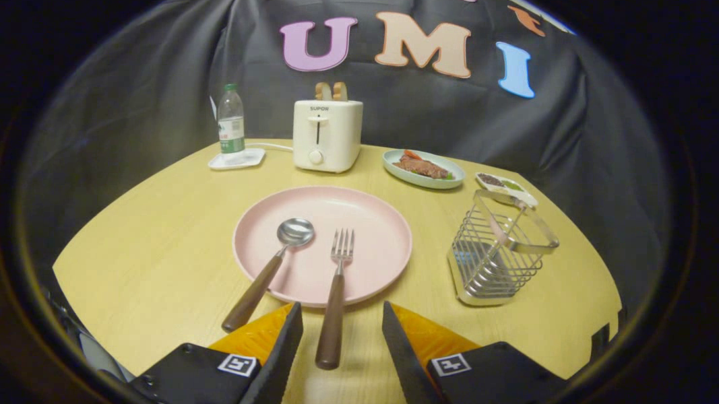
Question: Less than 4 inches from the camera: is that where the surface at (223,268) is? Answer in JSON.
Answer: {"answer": false}

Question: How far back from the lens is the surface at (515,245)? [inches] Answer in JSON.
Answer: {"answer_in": 5.5}

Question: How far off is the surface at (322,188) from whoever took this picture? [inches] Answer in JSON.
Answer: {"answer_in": 13.0}

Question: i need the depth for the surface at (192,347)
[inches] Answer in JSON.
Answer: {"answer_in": 2.1}

